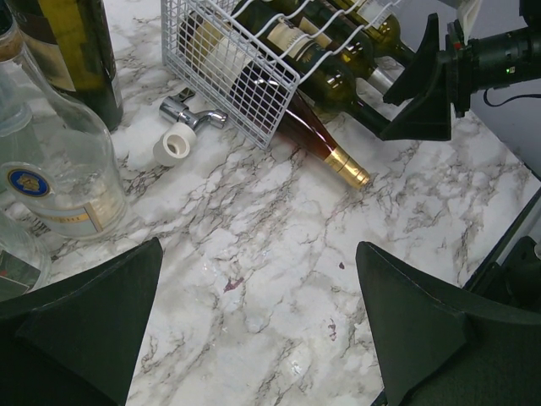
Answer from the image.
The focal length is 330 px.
Find the real distance, not the image one, between the surface at [342, 200] and the surface at [487, 95]. Measure in inches.

That's roughly 16.8 inches.

Compared with the surface at [496, 168], is the surface at [267, 36] farther from the camera?

No

What's the 3D distance the surface at [267, 36] to the surface at [496, 168]? Measure in inches.

Just about 18.6 inches.

Would the surface at [292, 248] be more than 10 inches from the camera in this shot?

Yes

Can you tell me which is farther away, the surface at [252, 113] or the surface at [487, 95]?

The surface at [487, 95].

